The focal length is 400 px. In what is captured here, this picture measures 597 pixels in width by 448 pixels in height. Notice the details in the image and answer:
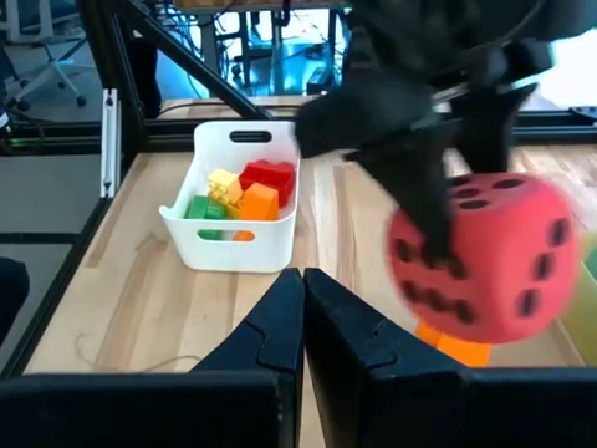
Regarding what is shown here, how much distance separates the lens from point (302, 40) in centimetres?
276.2

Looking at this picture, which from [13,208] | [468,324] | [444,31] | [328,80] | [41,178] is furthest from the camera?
[328,80]

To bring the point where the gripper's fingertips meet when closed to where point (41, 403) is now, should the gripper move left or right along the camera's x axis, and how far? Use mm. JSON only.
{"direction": "left", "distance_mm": 24}

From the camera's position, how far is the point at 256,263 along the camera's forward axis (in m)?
0.427

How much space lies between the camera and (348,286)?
425 mm

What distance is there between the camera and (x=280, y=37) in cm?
261.6

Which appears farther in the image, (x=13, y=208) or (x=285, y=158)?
(x=13, y=208)

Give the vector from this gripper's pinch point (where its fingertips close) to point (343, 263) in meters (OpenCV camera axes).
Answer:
(0.047, 0.025, 0.340)

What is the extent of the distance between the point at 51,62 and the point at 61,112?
0.593m

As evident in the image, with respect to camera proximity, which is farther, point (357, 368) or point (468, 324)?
point (468, 324)

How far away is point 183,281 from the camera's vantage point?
1.405ft

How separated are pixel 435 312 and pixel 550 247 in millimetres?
72

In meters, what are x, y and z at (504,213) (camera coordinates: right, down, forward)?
(0.106, -0.006, 0.216)

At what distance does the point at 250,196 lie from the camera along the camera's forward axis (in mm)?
455

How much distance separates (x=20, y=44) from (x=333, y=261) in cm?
300.1

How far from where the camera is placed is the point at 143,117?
599 mm

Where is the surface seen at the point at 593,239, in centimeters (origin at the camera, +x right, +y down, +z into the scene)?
(27.1, 1.4, 39.0)

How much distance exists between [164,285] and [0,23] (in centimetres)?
287.1

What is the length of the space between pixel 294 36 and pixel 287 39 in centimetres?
4.6

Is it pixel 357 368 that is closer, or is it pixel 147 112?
pixel 357 368

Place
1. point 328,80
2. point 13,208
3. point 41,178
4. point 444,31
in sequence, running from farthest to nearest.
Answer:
point 328,80, point 41,178, point 13,208, point 444,31

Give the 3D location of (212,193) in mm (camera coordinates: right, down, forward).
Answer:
(-105, -37, 482)

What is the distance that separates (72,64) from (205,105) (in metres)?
2.922

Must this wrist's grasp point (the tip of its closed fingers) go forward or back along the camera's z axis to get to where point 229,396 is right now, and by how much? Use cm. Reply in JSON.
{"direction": "back", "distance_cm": 7.6}

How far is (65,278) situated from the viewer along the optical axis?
42.8 centimetres

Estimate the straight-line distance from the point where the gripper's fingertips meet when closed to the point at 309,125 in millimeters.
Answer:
107

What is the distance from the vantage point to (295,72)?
8.717ft
